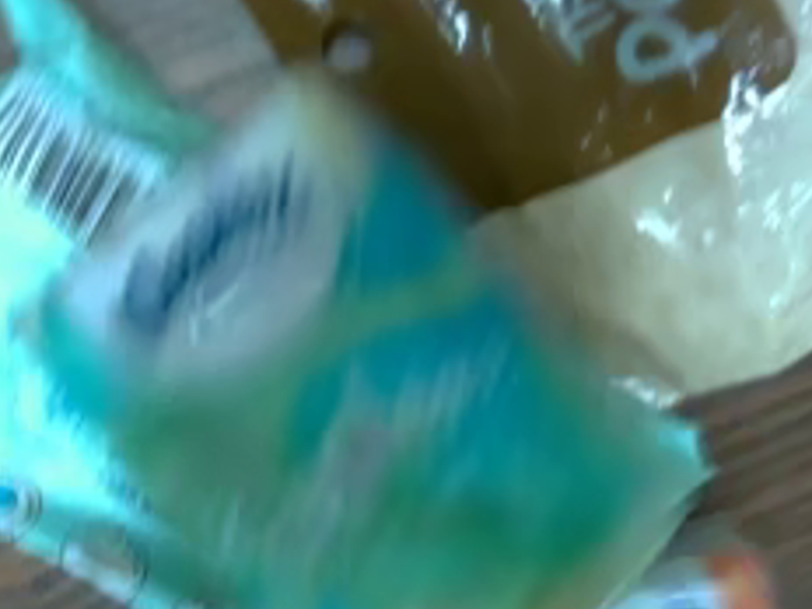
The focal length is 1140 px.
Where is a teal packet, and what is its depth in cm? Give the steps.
Location: (414, 488)
Opposite edges: (207, 566), (504, 274)
Apparent span = sqrt((504 - 207)^2 + (566 - 274)^2) = 417 px
Real span: about 5.0 cm
Distance = focal length * real span / apparent span = 1140 * 5.0 / 417 = 13.7 cm
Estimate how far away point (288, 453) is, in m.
0.131
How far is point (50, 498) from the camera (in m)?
0.172
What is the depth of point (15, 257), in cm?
16.6
